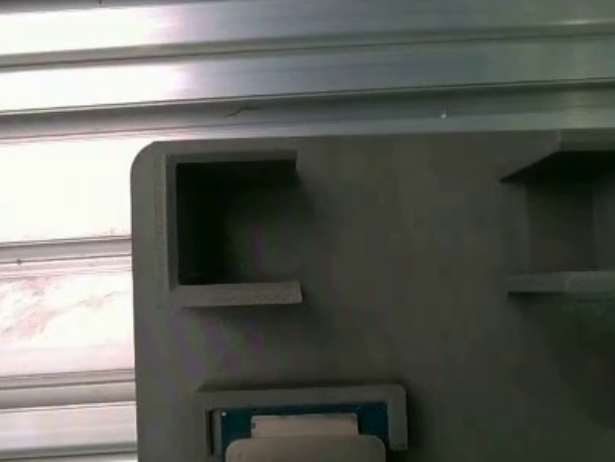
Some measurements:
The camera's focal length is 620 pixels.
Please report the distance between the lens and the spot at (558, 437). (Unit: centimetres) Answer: 17.8cm
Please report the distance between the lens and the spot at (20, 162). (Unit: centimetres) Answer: 18.4cm
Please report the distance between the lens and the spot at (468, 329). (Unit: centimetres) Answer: 18.0cm
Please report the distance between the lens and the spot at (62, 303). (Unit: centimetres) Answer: 18.1cm
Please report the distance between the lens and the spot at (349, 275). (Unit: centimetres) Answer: 18.0cm
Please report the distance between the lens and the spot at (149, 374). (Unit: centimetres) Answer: 17.5cm
